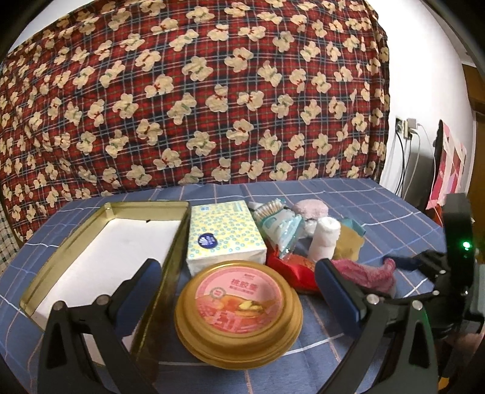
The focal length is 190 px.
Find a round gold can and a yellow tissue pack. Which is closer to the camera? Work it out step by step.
Round gold can: pixel (239, 315), depth ≈ 12.9 cm
Yellow tissue pack: pixel (223, 233), depth ≈ 22.9 cm
Depths: 12.9 < 22.9
Closer: round gold can
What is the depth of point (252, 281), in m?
0.163
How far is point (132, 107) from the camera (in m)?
0.369
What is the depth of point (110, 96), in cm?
34.1
